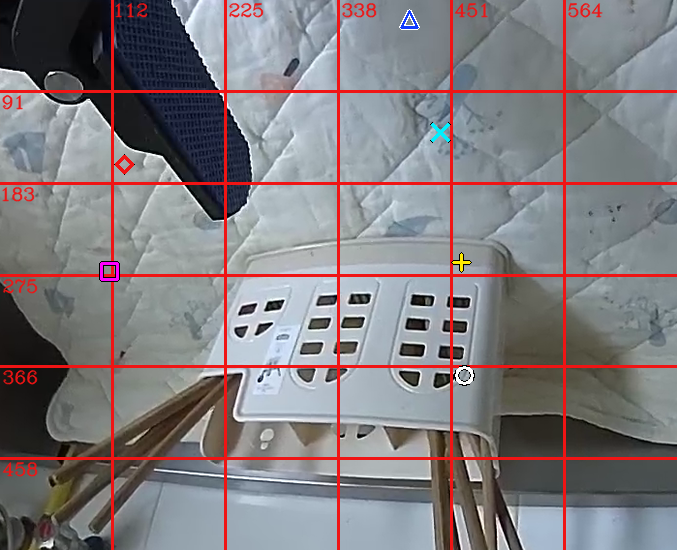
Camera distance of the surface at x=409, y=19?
about 286mm
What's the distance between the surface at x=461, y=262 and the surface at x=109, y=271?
about 303mm
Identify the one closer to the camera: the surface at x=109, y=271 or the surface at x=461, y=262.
the surface at x=461, y=262
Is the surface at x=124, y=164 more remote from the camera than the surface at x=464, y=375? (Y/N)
Y
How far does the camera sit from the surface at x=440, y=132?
about 331mm
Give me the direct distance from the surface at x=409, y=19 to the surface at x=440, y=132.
about 72mm
